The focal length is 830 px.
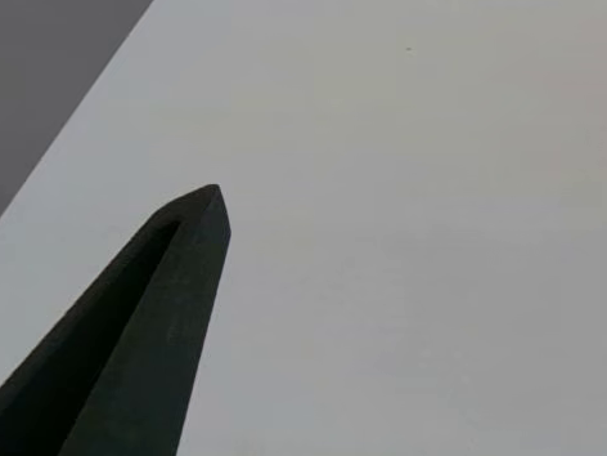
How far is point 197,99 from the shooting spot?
490 mm

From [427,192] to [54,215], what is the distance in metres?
0.177

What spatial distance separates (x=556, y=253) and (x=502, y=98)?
0.127 meters

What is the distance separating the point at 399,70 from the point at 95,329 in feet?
1.375

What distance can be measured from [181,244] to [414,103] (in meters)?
0.376

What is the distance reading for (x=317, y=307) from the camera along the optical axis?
0.367 metres

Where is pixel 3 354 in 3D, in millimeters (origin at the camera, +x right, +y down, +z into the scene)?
(-118, 52, 368)

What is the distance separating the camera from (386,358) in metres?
0.343

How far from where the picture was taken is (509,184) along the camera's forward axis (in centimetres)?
41.2

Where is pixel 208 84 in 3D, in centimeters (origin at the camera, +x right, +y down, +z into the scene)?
(-5.1, -8.2, 50.0)

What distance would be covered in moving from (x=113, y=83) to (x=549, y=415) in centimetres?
32.0

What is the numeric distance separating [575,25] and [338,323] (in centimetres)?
28.6

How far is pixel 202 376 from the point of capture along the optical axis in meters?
0.346

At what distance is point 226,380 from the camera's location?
344 millimetres

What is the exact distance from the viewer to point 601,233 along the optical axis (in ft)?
1.248

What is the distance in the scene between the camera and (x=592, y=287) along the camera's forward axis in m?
0.356

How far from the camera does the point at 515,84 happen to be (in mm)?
478

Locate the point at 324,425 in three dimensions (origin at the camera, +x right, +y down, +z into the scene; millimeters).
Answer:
(9, 76, 323)
